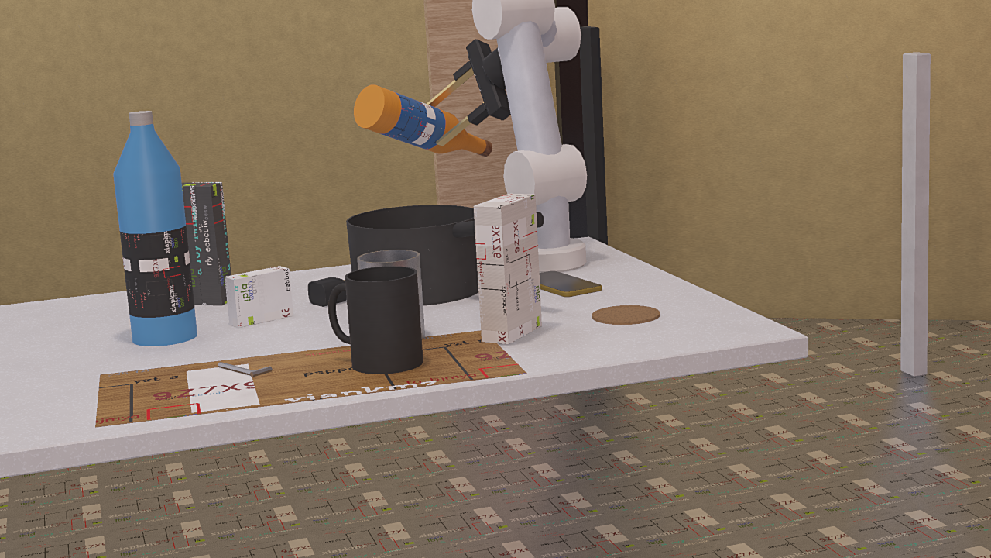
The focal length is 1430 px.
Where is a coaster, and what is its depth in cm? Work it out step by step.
Location: (625, 315)
Edges: (591, 315), (660, 315)
Apparent size = 660 - 591 = 69 px
True size ≈ 9.2 cm
Distance = focal length * true size / apparent size = 1430 * 9.2 / 69 = 190.7 cm
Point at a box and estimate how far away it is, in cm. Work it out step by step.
Location: (258, 296)
Edges: (227, 303), (290, 290)
Apparent size = sqrt((290 - 227)^2 + (303 - 290)^2) = 64 px
True size ≈ 9.4 cm
Distance = focal length * true size / apparent size = 1430 * 9.4 / 64 = 210.0 cm
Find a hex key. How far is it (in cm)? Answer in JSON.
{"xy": [245, 370], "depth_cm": 176.0}
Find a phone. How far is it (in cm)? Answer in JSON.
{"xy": [566, 284], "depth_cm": 211.3}
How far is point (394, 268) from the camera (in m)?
1.78
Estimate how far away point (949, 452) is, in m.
3.72
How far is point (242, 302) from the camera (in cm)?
199.8
